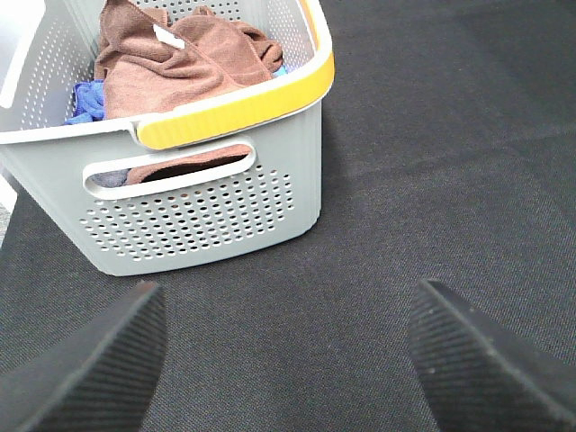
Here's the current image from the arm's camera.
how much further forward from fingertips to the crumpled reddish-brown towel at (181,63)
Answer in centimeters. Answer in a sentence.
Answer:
The axial distance from the jaws to the crumpled reddish-brown towel at (181,63) is 40.6 cm.
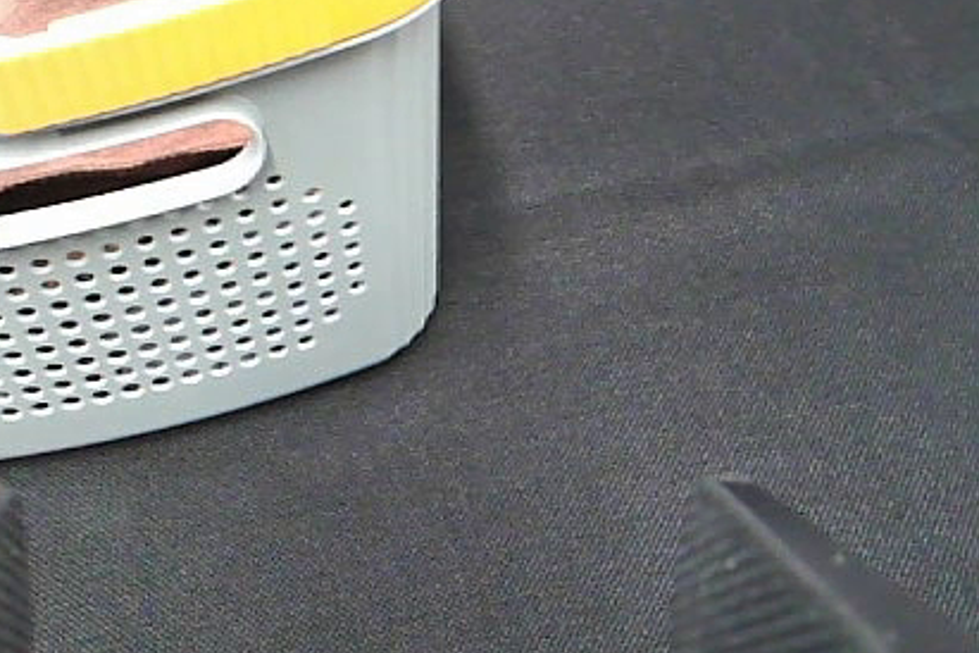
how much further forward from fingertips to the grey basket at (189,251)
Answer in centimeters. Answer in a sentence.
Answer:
The axial distance from the jaws to the grey basket at (189,251) is 23.2 cm.
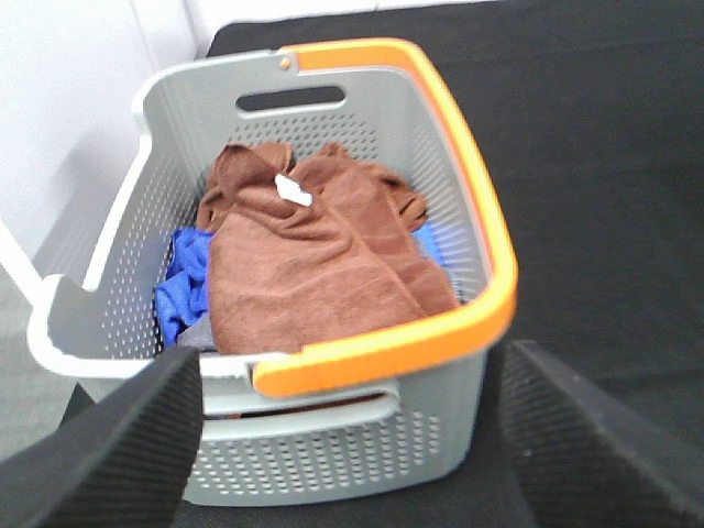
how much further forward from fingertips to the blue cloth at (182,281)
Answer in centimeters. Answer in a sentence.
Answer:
The axial distance from the jaws to the blue cloth at (182,281) is 32.4 cm.
